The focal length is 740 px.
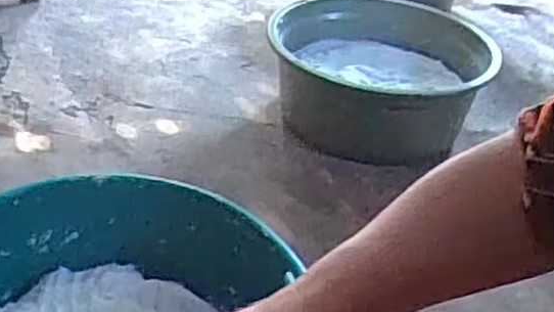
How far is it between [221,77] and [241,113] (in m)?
0.143

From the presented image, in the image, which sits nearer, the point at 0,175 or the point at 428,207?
the point at 428,207

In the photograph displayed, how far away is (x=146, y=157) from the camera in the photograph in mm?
1289

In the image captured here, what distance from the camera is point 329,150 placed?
4.513 feet

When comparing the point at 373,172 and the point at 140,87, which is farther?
the point at 140,87

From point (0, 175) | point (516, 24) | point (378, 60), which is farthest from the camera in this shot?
point (516, 24)

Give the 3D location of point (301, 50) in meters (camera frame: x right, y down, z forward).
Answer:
(0.046, -0.205, 1.434)

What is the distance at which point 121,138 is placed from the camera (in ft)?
4.359

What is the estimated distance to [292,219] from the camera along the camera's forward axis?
46.58 inches

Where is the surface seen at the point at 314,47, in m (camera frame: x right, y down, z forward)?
(0.073, -0.214, 1.453)

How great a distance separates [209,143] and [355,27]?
40.0 cm

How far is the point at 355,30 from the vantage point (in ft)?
4.919

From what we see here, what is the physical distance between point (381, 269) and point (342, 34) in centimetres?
110.2

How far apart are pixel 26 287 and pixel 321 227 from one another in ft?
1.569

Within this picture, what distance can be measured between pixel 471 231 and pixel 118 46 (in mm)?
1309

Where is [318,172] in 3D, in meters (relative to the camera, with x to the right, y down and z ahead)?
(0.071, 0.027, 1.312)

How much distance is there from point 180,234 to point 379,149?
531mm

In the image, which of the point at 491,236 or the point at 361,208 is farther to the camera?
the point at 361,208

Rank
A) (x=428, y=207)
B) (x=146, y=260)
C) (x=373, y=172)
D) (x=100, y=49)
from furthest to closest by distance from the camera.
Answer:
(x=100, y=49)
(x=373, y=172)
(x=146, y=260)
(x=428, y=207)

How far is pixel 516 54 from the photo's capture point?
1739 mm

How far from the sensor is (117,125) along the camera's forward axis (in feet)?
4.474

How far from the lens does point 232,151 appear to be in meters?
1.335

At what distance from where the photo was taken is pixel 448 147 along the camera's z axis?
4.535ft
